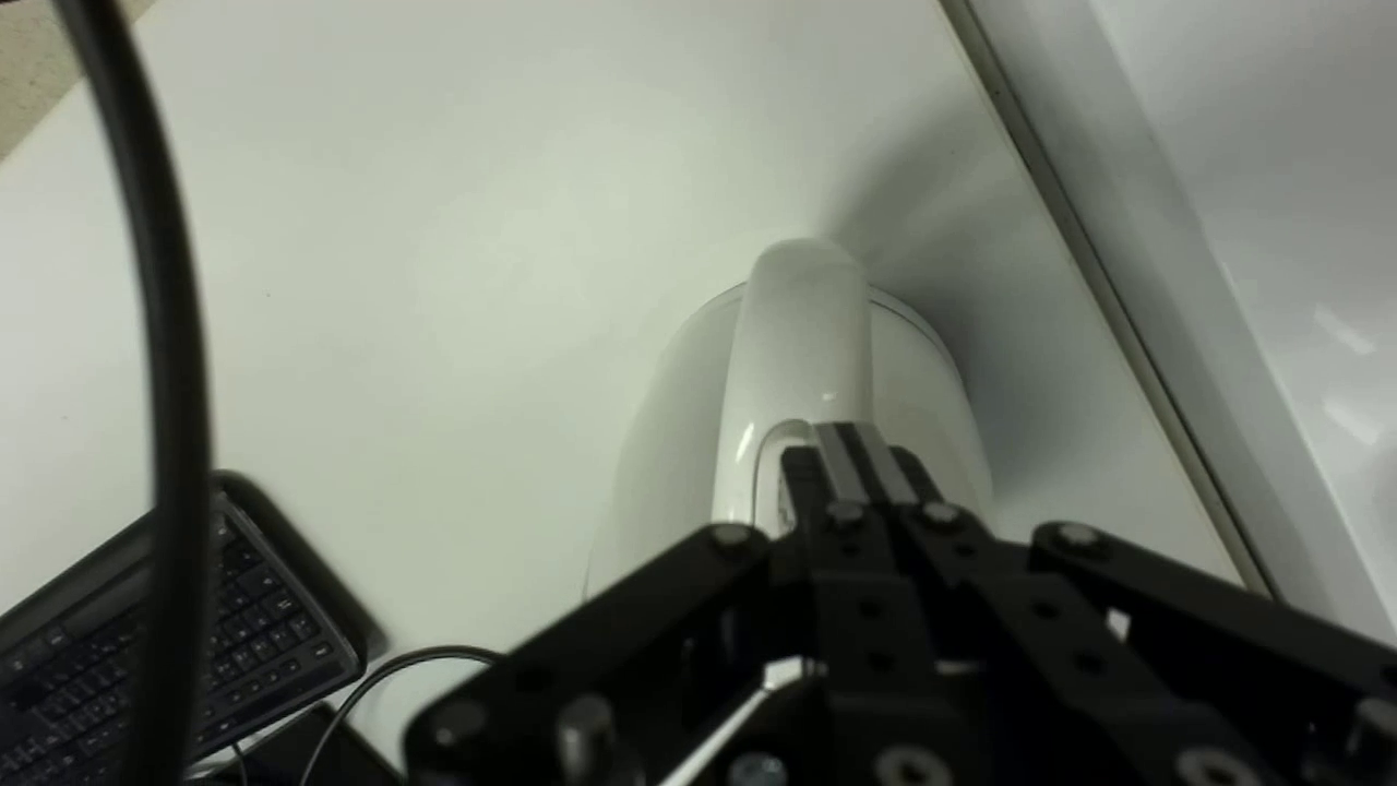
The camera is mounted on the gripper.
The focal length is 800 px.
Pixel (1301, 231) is six centimetres above the table.
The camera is forty-one centimetres above the table.
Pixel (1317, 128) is six centimetres above the table.
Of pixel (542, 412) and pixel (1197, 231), pixel (1197, 231) is higher.
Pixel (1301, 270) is six centimetres above the table.
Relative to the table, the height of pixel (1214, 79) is five centimetres.
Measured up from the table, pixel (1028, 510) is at zero centimetres.
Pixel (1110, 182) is two centimetres above the table.
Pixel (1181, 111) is four centimetres above the table.
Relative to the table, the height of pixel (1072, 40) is three centimetres.
